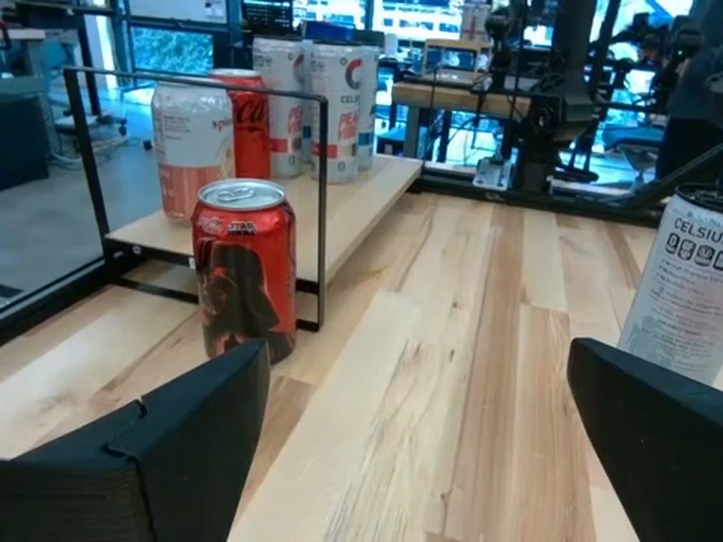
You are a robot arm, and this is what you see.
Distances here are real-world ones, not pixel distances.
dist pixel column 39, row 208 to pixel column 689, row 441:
325.4 cm
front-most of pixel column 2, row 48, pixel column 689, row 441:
pixel column 689, row 441
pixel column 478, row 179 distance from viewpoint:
73.5 cm
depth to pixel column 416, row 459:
27.7 cm
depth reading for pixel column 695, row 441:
6.9 cm
